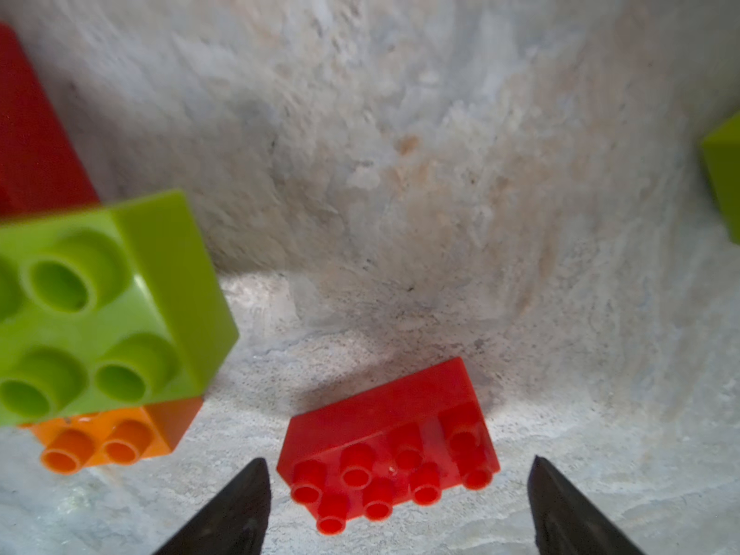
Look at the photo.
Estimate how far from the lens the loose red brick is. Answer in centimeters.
9 centimeters.
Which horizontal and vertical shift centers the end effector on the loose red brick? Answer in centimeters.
0 centimeters to the left, 1 centimeter up.
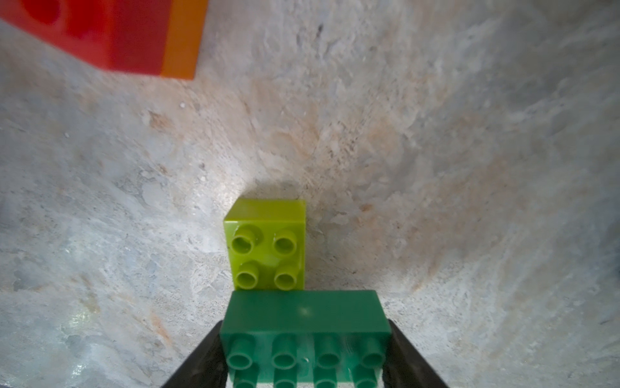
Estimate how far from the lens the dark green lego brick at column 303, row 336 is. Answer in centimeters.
8 centimeters.
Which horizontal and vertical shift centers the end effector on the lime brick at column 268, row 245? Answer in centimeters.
1 centimeter to the left, 4 centimeters up.
